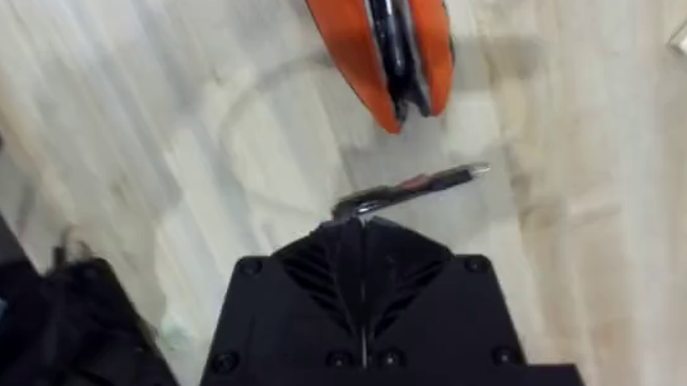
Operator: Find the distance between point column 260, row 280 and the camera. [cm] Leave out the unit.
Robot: 16.0
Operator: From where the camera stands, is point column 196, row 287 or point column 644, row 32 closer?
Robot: point column 644, row 32
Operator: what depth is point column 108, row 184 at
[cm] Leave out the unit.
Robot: 42.5
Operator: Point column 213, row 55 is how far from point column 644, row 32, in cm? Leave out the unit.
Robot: 34.4
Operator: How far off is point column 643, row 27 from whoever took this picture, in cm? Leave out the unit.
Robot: 36.1
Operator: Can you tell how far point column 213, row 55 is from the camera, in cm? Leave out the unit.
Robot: 38.2
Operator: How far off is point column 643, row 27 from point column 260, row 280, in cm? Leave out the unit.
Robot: 36.9
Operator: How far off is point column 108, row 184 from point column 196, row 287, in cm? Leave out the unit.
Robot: 12.5
